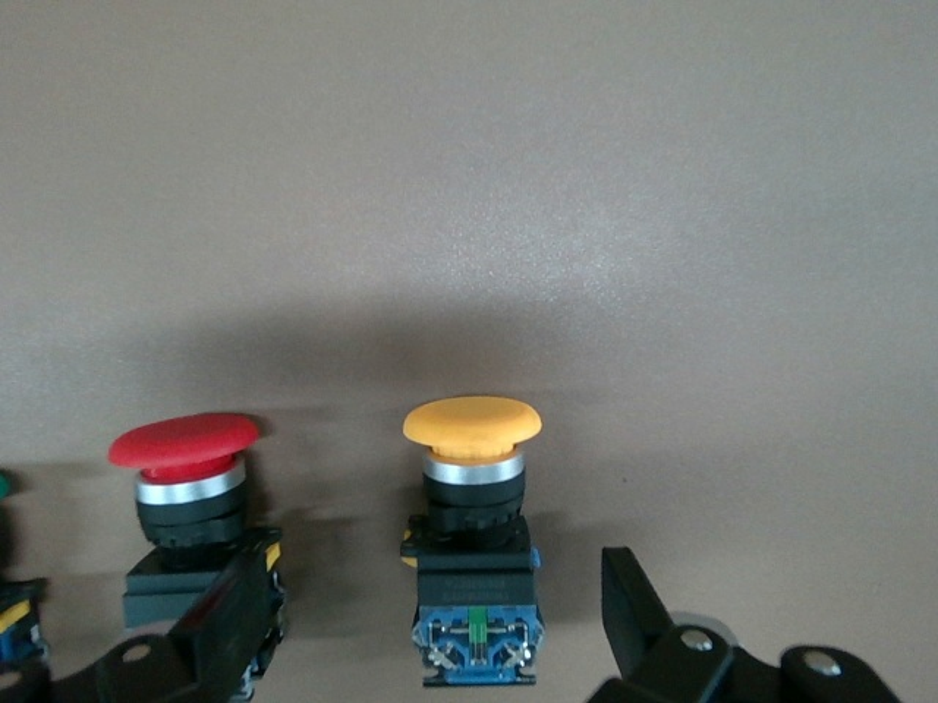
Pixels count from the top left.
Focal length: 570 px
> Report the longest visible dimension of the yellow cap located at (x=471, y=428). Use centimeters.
3.9 cm
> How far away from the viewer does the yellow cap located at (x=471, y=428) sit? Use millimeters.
159 mm
